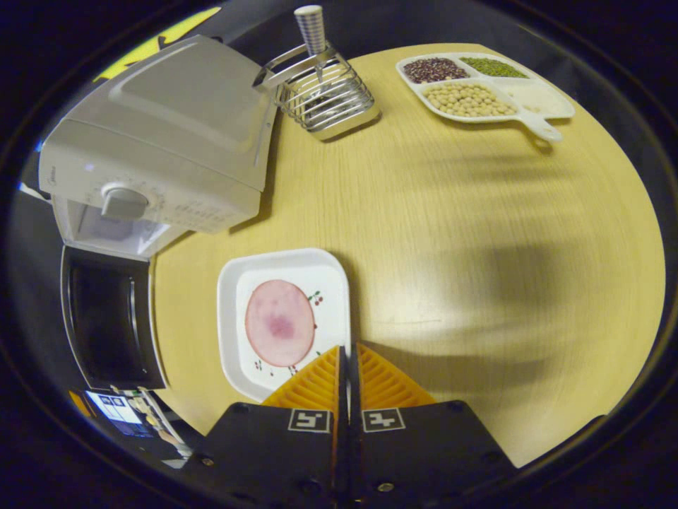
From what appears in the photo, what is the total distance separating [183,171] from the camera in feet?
0.40

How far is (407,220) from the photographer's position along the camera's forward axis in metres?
0.14

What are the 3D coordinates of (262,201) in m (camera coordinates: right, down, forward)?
(-0.080, -0.064, 0.221)

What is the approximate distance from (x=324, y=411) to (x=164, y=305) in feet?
1.37

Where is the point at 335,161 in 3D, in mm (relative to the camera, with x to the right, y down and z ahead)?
(-3, -93, 185)

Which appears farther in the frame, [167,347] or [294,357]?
[167,347]

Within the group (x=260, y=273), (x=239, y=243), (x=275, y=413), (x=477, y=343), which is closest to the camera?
(x=275, y=413)

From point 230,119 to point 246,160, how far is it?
5.9 cm

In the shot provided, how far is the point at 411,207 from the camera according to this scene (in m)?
0.14

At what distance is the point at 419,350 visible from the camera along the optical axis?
0.12 m

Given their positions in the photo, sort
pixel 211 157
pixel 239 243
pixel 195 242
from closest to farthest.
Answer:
pixel 211 157
pixel 239 243
pixel 195 242

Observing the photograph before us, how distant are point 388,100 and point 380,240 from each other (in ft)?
0.55

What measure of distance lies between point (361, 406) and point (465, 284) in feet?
0.32

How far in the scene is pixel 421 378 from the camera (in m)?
0.12

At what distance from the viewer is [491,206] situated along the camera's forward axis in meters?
0.12

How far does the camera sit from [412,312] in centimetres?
13.2

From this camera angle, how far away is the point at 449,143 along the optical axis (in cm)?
13.6

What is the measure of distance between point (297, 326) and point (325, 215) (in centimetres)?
10.2

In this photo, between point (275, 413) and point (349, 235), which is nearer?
point (275, 413)

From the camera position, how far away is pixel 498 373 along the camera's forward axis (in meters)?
0.10

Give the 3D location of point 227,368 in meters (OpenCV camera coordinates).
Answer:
(-0.111, 0.128, 0.177)

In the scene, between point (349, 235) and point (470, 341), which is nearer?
point (470, 341)

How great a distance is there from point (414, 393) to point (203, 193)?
198 mm
